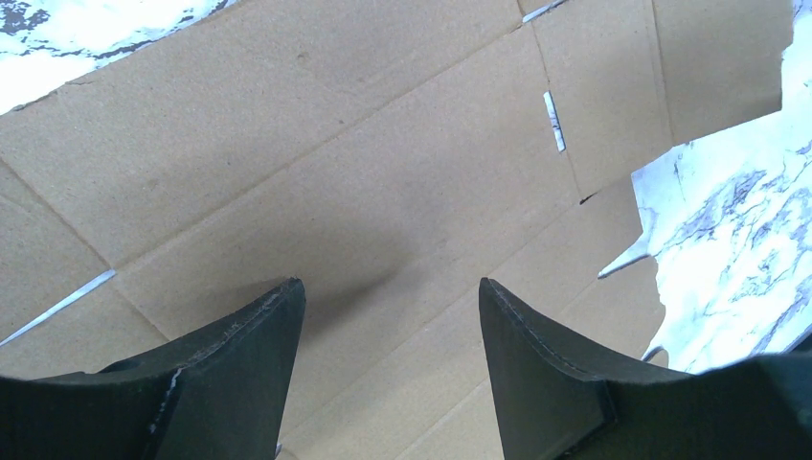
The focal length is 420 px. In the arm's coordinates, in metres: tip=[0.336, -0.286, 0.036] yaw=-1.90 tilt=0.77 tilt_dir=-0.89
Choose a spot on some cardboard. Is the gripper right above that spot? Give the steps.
Cardboard: at (314, 143)
Going straight down, the gripper lands at: (368, 271)
Error right in the image ≈ -0.019 m
Error up in the image ≈ 0.050 m
Image right, in the arm's axes = (cos(yaw), sin(yaw)) = (cos(-1.90), sin(-1.90)) = (-0.323, -0.946)
Image up, in the arm's axes = (-sin(yaw), cos(yaw)) = (0.946, -0.323)
Move = error right × image right + error up × image up = -0.019 × (-0.323, -0.946) + 0.050 × (0.946, -0.323) = (0.053, 0.002) m
New position = tip + move = (0.336, -0.286) + (0.053, 0.002) = (0.389, -0.284) m
Length of the move = √(0.053² + 0.002²) = 0.053 m
Lined up (within 0.02 m)? 0.053 ≥ 0.02, so no
